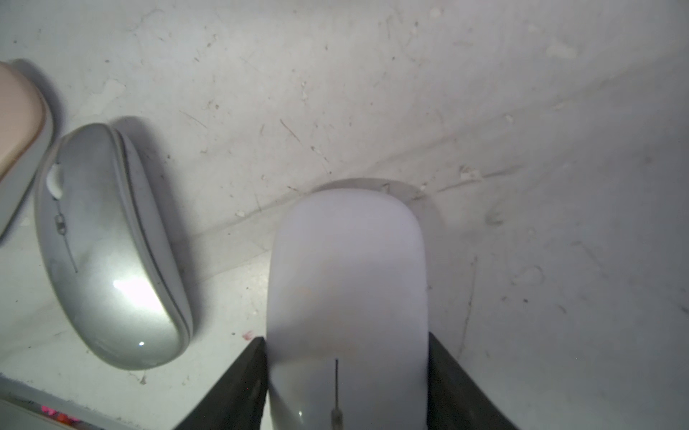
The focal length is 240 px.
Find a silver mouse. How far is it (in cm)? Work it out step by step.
Pixel: (108, 245)
Edge pixels: (65, 136), (147, 369)
Span in the image = sqrt((147 - 65)^2 + (369 - 136)^2) = 247 px
Actual span ≈ 10.3 cm
Distance = focal length * actual span / span in the image = 240 * 10.3 / 247 = 10.0 cm
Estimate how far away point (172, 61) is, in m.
0.112
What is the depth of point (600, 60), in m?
0.079
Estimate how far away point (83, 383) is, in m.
0.143
